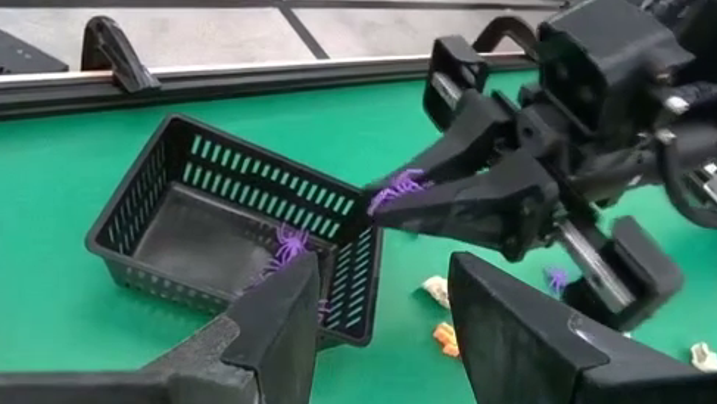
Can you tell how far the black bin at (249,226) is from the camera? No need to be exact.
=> 340 mm.
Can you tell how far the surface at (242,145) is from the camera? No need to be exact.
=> 308 mm.
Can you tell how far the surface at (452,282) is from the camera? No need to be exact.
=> 108 mm.
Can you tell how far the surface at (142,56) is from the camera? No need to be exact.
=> 1503 mm.
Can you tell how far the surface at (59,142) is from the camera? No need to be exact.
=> 310 mm.
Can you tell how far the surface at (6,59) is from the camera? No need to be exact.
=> 647 mm.
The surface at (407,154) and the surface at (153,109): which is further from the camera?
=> The surface at (407,154).
